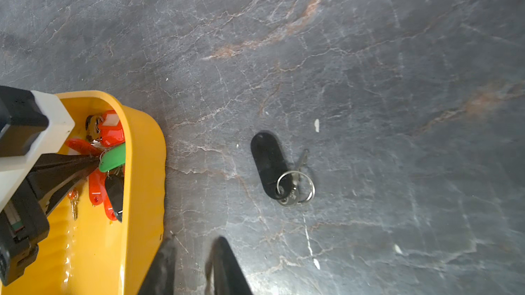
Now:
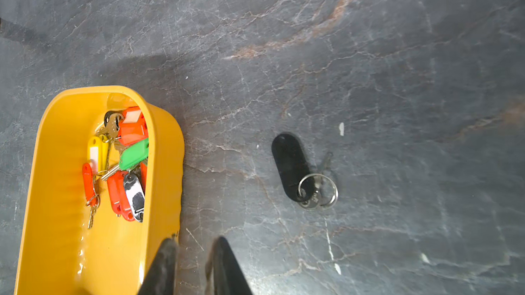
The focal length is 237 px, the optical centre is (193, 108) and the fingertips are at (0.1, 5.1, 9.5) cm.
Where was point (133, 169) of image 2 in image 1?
[115, 171]
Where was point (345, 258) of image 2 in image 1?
[323, 253]
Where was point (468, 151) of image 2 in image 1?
[435, 142]
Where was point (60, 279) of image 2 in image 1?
[46, 289]
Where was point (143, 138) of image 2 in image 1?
[123, 141]
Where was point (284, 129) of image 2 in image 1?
[262, 127]
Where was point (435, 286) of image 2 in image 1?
[408, 275]
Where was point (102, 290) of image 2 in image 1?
out of view
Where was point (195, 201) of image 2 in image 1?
[178, 203]
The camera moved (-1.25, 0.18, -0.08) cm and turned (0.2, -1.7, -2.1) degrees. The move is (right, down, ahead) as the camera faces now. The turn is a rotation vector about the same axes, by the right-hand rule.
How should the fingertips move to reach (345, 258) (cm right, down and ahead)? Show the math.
In image 1: (323, 253)
Lens distortion: small
Without the rotation = (323, 253) rotated by (-0.2, 1.7, 2.1) degrees = (327, 261)
Disparity in x = 327 − 345 = -18 px
Pixels from centre = 327 − 193 = 134 px
Depth = (focal length × move right − pixels from centre × move ahead) ÷ disparity = (237 × (-1.25) − 134 × (-0.08)) ÷ (-18) = (-296.25 − (-10.72)) ÷ (-18) = -285.53 ÷ (-18) = 15.9 cm
Right of the camera ≈ 10.2 cm
Down from the camera ≈ 9.5 cm
From the fingertips = (right, down, depth) − fingertips = (10.2, 9.5, 15.9) − (0.1, 5.1, 9.5) = (10.1, 4.4, 6.4) cm
Between the fingers? no
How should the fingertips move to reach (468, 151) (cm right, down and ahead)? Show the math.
In image 1: (435, 142)
Lens distortion: small
Without the rotation = (435, 142) rotated by (-0.2, 1.7, 2.1) degrees = (448, 153)
Disparity in x = 448 − 468 = -20 px
Pixels from centre = 448 − 193 = 255 px
Depth = (focal length × move right − pixels from centre × move ahead) ÷ disparity = (237 × (-1.25) − 255 × (-0.08)) ÷ (-20) = (-296.25 − (-20.4)) ÷ (-20) = -275.85 ÷ (-20) = 13.8 cm
Right of the camera ≈ 16.0 cm
Down from the camera ≈ 2.3 cm
From the fingertips = (right, down, depth) − fingertips = (16.0, 2.3, 13.8) − (0.1, 5.1, 9.5) = (15.9, -2.8, 4.3) cm
Between the fingers? no
